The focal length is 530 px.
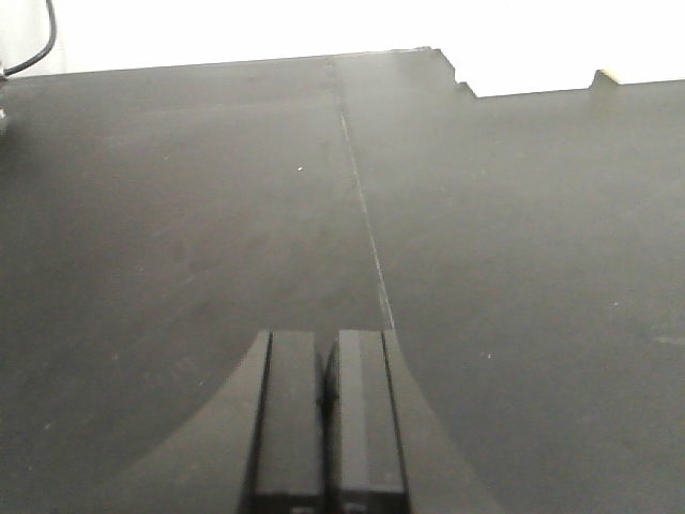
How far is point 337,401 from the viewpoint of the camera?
89mm

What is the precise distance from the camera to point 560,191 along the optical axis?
16.84 inches

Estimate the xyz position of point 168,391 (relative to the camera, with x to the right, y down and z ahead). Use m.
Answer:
(-0.087, 0.085, 0.285)

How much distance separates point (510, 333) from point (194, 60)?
2.046ft

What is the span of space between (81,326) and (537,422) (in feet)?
0.873

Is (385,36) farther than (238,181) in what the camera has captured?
Yes

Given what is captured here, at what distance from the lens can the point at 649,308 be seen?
31.6 cm

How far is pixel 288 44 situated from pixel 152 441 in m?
0.627

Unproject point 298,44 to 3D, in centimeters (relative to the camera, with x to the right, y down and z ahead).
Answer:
(-4.6, -27.3, 76.5)

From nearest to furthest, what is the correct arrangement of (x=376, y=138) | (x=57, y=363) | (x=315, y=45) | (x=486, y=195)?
(x=57, y=363)
(x=486, y=195)
(x=376, y=138)
(x=315, y=45)

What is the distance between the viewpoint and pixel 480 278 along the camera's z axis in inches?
13.57

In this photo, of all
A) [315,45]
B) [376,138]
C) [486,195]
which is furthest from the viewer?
[315,45]

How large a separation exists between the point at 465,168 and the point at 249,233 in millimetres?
199

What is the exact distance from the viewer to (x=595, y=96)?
0.576 metres

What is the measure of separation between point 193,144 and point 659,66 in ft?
1.706

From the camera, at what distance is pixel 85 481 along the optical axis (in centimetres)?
24.4

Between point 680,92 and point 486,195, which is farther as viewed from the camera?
point 680,92

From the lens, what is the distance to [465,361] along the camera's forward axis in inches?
11.39

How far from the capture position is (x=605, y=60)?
60.1cm

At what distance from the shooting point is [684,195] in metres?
0.417

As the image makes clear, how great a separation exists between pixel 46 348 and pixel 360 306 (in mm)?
189

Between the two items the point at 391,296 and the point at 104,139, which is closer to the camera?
the point at 391,296

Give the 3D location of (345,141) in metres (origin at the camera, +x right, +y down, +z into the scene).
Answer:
(0.015, -0.093, 0.536)
